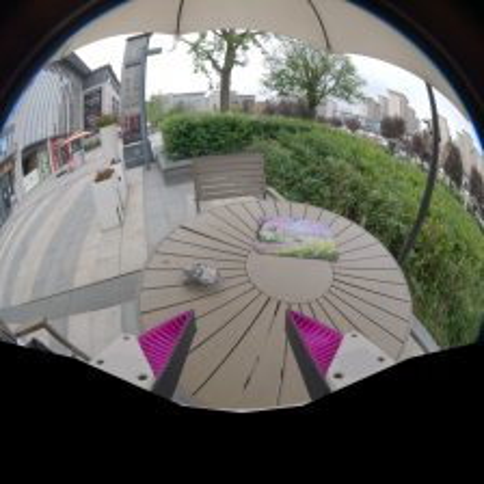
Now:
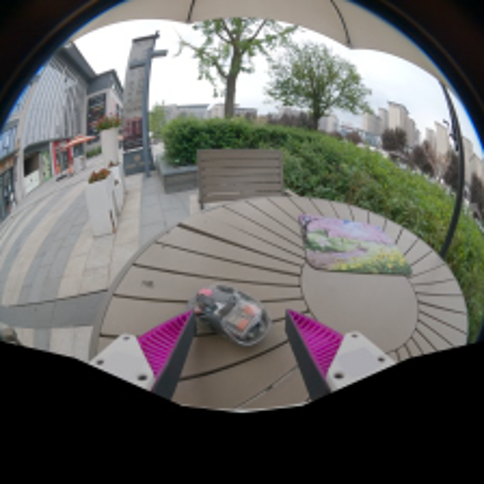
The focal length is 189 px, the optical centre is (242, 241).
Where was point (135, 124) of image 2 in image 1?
[133, 119]
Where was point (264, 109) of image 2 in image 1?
[261, 96]
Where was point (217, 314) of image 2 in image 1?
[197, 272]
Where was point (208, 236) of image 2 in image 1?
[198, 234]
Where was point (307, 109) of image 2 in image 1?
[303, 98]
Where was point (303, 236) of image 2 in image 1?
[257, 232]
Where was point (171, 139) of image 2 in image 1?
[169, 135]
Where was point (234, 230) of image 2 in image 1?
[214, 229]
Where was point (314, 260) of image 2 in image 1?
[258, 247]
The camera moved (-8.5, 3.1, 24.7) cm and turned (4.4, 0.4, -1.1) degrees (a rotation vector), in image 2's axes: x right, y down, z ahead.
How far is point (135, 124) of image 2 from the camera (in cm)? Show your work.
Same point in image 1: (133, 119)
Lens distortion: too large to triangulate
Depth by eye ≈ 379.6 cm
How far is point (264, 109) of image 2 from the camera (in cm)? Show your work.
Same point in image 1: (261, 96)
Lens distortion: too large to triangulate
Depth by eye ≈ 465.9 cm
